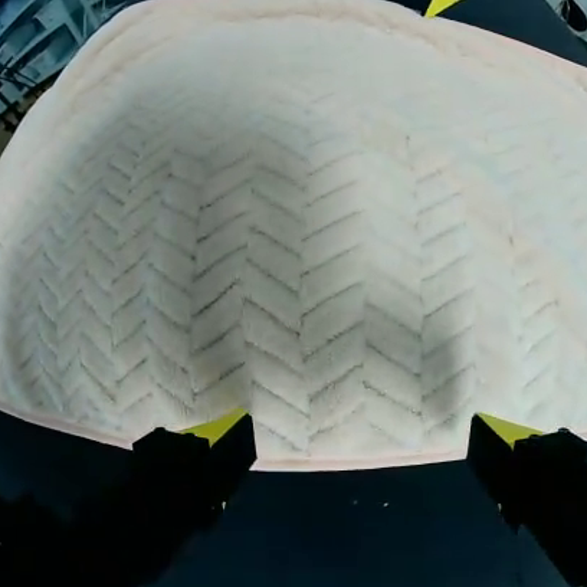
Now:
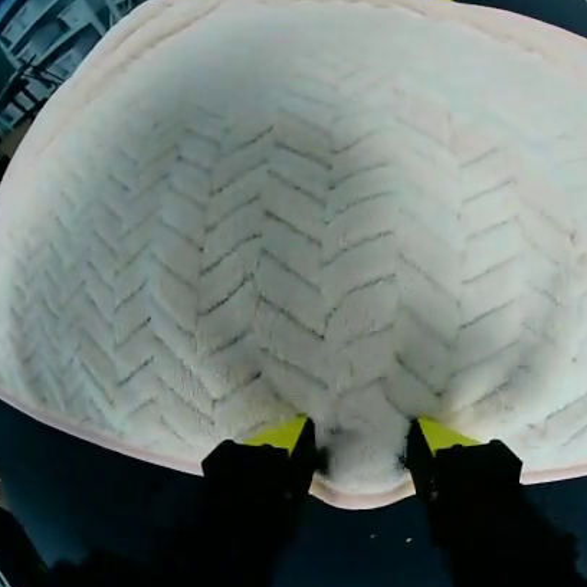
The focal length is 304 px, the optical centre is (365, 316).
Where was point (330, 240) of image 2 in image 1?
[307, 254]
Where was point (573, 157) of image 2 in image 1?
[521, 168]
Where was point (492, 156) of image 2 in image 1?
[445, 171]
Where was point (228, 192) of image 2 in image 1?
[216, 208]
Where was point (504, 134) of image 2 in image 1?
[457, 151]
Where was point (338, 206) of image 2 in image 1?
[313, 223]
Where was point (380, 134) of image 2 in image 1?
[347, 155]
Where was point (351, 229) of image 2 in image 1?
[324, 240]
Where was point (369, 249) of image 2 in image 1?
[338, 257]
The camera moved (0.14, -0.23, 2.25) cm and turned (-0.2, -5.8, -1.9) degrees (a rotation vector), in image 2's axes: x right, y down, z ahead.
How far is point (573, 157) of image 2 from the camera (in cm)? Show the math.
Same point in image 1: (521, 168)
Lens distortion: too large to triangulate
Depth ≈ 11.6 cm
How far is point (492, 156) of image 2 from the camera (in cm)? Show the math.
Same point in image 1: (445, 171)
Lens distortion: too large to triangulate
Depth ≈ 11.5 cm
